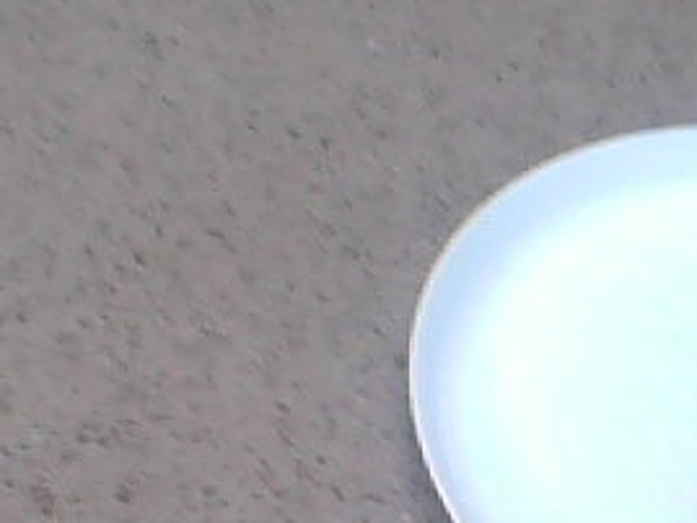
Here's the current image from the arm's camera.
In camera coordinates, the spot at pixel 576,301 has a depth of 360 mm.
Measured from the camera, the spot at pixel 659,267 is 368 mm away.
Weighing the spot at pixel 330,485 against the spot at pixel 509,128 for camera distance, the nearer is the spot at pixel 330,485.
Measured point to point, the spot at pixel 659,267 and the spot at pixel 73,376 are 167 mm apart.
